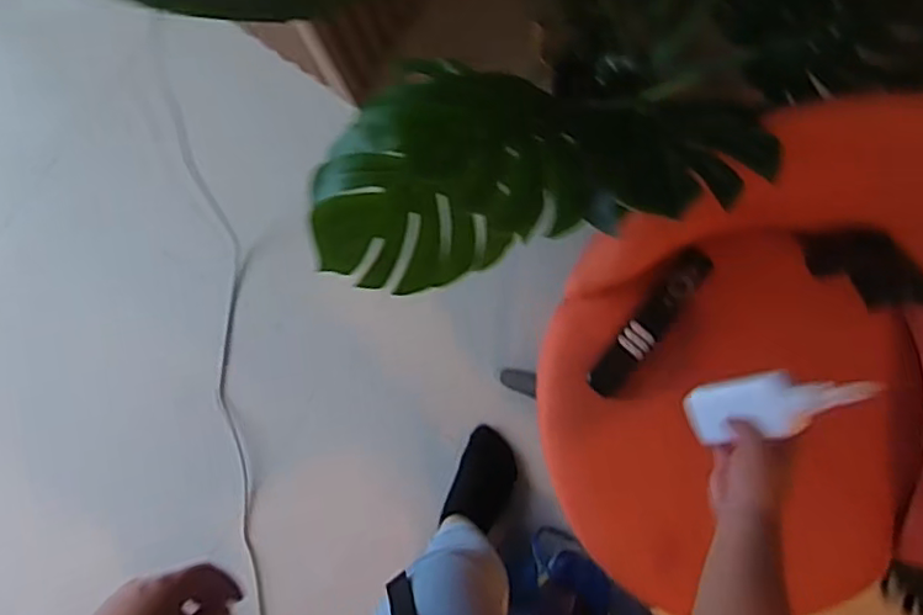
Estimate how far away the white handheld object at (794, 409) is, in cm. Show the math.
Opposite edges: (684, 410), (880, 390)
Physical span ≈ 18.2 cm
Span in pixels = √((880 - 684)² + (410 - 390)²) = 197 px
Focal length ≈ 730 px
Depth = focal length · physical span / span in pixels = 730 · 18.2 / 197 = 67.4 cm
